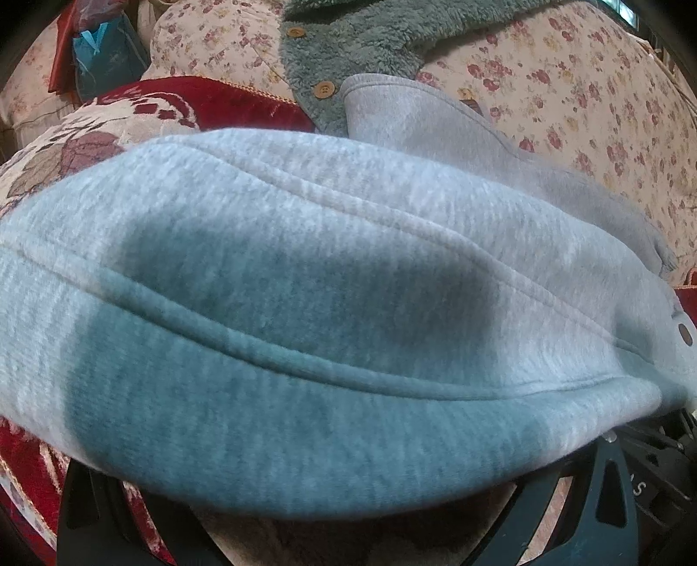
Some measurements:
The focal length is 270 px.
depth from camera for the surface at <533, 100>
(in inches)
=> 9.1 in.
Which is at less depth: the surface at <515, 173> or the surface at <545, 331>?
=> The surface at <545, 331>.
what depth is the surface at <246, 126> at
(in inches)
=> 10.9 in.
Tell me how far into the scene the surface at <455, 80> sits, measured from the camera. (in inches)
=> 9.8 in.
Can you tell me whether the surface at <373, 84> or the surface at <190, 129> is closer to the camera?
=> The surface at <373, 84>.
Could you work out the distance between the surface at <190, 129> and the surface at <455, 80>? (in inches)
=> 13.4 in.
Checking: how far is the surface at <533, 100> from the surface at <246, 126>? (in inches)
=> 15.6 in.
